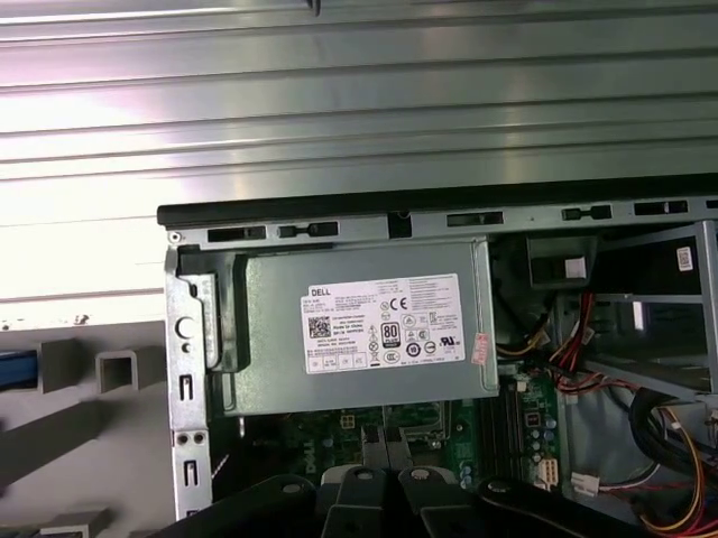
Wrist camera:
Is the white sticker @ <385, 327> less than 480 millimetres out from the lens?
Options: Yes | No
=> Yes
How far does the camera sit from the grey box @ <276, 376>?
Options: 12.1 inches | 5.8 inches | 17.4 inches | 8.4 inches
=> 8.4 inches
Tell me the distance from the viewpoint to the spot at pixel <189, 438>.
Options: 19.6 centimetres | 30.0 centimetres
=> 19.6 centimetres
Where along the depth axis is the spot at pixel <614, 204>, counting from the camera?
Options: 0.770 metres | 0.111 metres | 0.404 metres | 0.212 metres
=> 0.212 metres
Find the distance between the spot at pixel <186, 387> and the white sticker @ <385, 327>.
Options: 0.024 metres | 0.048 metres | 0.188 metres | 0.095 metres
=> 0.095 metres
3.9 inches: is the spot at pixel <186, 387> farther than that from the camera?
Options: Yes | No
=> Yes
